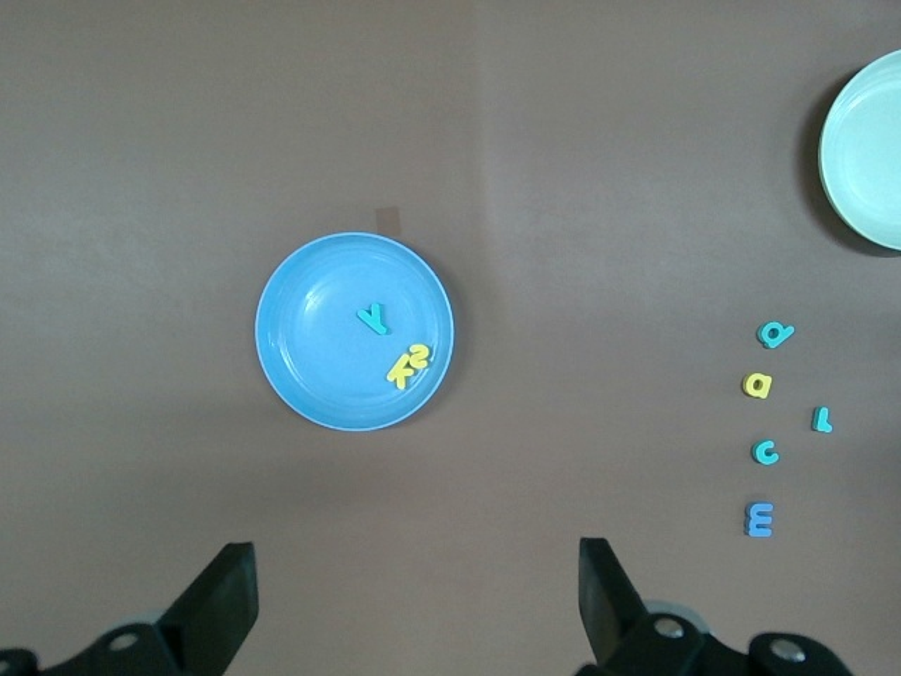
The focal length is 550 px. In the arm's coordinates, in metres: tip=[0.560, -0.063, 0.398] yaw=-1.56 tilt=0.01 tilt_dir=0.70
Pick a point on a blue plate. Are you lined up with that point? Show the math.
Blue plate: pixel (330, 358)
Going straight down, the gripper lands at: (448, 373)
Gap right in the image ≈ -0.122 m
Gap up in the image ≈ 0.018 m
Image right, in the arm's axes = (cos(yaw), sin(yaw)) = (cos(-1.56), sin(-1.56)) = (0.011, -1.000)
Image up, in the arm's axes = (-sin(yaw), cos(yaw)) = (1.000, 0.011)
Move = gap right × image right + gap up × image up = -0.122 × (0.011, -1.000) + 0.018 × (1.000, 0.011) = (0.017, 0.122) m
New position = tip + move = (0.560, -0.063) + (0.017, 0.122) = (0.577, 0.059) m
Length of the move = √(0.017² + 0.122²) = 0.123 m
Lined up (within 0.02 m)? 0.123 ≥ 0.02, so no
